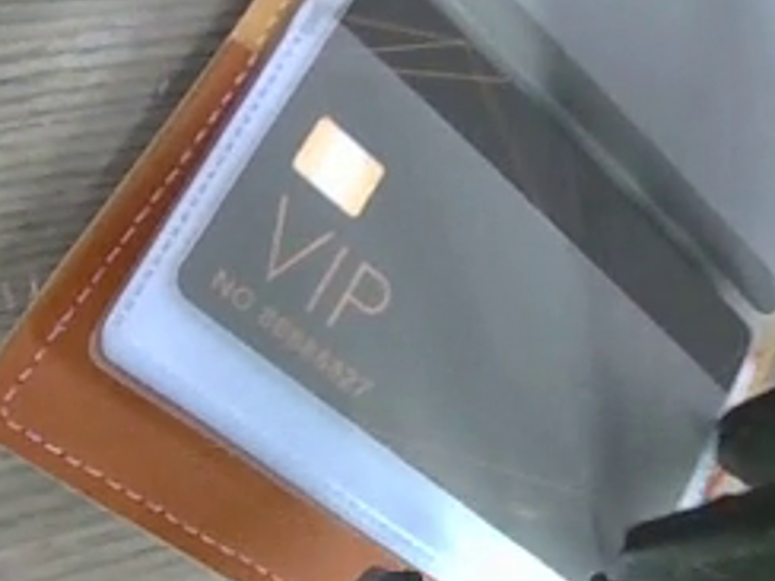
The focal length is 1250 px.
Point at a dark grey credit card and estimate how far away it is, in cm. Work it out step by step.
Pixel: (439, 284)
Opposite edges: (376, 436), (586, 154)
Size in the image = √((586 - 376)² + (436 - 154)²) = 352 px
Physical size ≈ 5.1 cm
Distance from the camera = focal length · physical size / size in the image = 1250 · 5.1 / 352 = 18.1 cm
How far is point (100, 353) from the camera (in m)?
0.15
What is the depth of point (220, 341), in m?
0.15
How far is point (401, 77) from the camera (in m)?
0.16
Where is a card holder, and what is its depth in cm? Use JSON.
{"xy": [109, 430], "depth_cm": 16.2}
